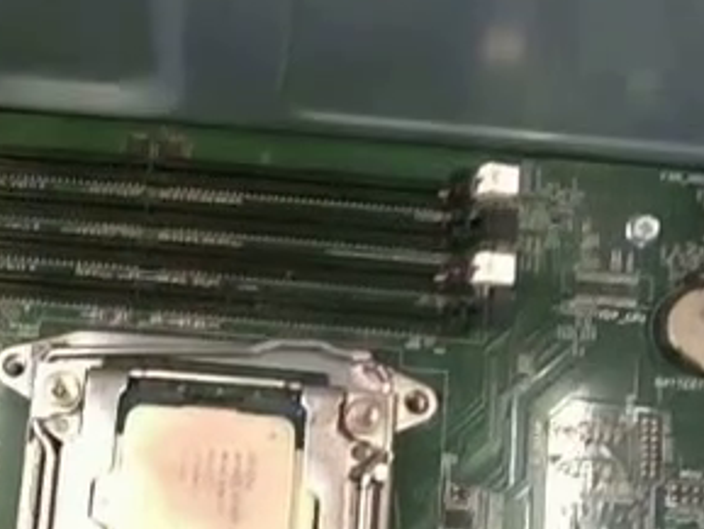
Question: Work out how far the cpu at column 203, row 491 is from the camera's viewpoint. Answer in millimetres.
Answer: 211 mm.

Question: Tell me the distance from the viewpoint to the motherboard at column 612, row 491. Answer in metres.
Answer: Roughly 0.234 m.

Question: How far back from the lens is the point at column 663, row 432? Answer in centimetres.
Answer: Around 24.0 cm.

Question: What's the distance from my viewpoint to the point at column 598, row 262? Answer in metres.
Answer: 0.248 m.

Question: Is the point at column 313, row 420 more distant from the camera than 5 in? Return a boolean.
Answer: true

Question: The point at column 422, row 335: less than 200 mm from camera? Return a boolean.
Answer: false

